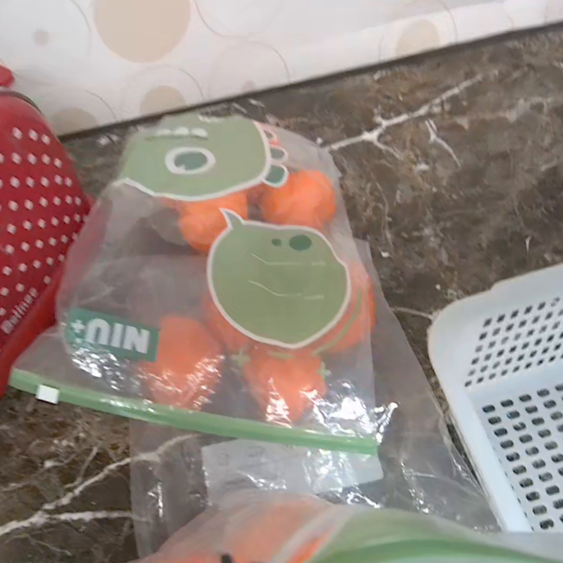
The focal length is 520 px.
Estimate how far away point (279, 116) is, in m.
0.61
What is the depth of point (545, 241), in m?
0.50
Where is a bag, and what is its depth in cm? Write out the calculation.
Pixel: (216, 294)
Edges: (75, 243), (376, 308)
Apparent size = sqrt((376 - 75)**2 + (308 - 243)**2) = 308 px
Real size ~ 23.3 cm
Distance from the camera = focal length * real size / apparent size = 520 * 23.3 / 308 = 39.3 cm
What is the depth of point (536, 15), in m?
0.67
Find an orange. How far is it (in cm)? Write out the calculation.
Pixel: (305, 200)
Edges: (262, 192), (336, 201)
Apparent size = sqrt((336 - 262)**2 + (201 - 192)**2) = 75 px
Real size ~ 6.8 cm
Distance from the camera = focal length * real size / apparent size = 520 * 6.8 / 75 = 47.1 cm
